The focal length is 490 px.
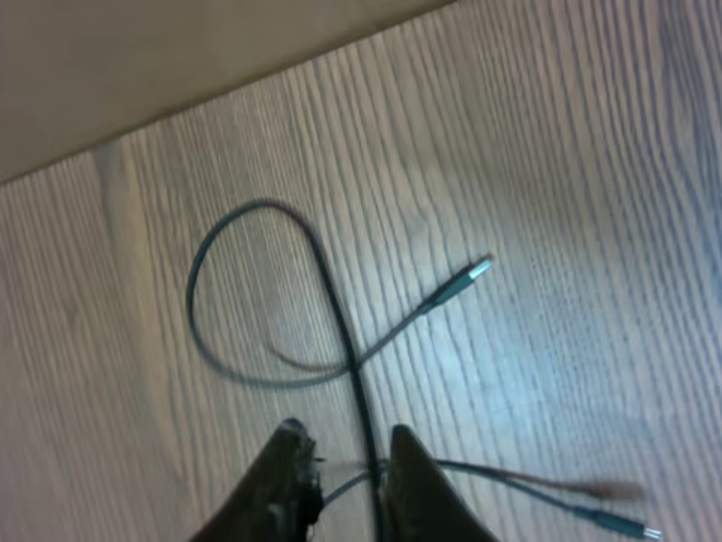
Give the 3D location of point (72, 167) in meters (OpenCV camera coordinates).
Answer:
(-0.219, -0.078, 0.367)

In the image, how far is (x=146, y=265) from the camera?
1.169 ft

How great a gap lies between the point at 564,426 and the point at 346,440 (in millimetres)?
136

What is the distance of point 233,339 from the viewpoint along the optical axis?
0.342 m

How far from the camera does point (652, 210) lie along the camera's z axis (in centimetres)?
26.3

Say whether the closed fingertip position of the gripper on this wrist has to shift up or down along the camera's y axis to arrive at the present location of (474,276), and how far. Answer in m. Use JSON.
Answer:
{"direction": "up", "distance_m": 0.031}

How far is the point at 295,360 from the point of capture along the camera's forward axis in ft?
1.082

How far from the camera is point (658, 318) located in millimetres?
268

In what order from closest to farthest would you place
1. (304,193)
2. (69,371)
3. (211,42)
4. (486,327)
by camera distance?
1. (211,42)
2. (486,327)
3. (304,193)
4. (69,371)

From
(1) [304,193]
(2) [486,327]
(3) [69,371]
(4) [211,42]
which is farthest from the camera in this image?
(3) [69,371]

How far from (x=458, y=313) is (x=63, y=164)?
31.4cm

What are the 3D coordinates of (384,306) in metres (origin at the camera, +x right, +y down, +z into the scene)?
(0.015, 0.022, 0.310)

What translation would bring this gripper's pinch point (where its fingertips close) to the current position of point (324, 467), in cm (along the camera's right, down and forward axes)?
(-2.4, 9.9, 23.7)

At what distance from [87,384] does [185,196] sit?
0.175 metres

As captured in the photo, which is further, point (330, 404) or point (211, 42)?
point (330, 404)

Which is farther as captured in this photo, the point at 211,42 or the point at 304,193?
the point at 304,193

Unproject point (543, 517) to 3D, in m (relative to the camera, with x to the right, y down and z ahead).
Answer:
(0.110, 0.149, 0.295)

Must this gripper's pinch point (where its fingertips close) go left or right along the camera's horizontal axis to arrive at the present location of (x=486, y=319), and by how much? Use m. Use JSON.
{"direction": "right", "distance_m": 0.076}

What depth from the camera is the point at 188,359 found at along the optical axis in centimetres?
35.4

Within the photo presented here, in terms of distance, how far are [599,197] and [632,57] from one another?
0.247 ft

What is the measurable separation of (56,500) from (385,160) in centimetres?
39.0

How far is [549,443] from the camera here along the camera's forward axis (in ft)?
0.952

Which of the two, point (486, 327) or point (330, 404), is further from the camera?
point (330, 404)

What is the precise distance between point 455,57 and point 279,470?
0.885ft

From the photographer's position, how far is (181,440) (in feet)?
1.189

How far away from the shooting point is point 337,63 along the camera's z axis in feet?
0.993

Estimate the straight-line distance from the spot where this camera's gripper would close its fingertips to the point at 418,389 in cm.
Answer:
22.1
